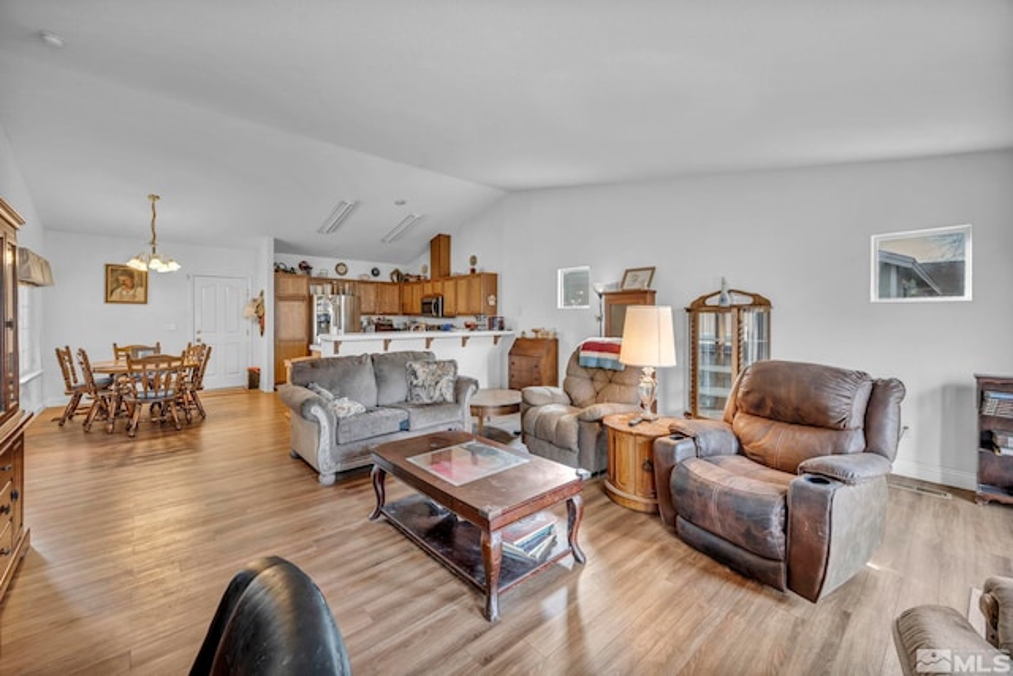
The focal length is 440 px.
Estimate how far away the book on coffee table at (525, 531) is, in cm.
248.2
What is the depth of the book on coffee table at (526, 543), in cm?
232.4
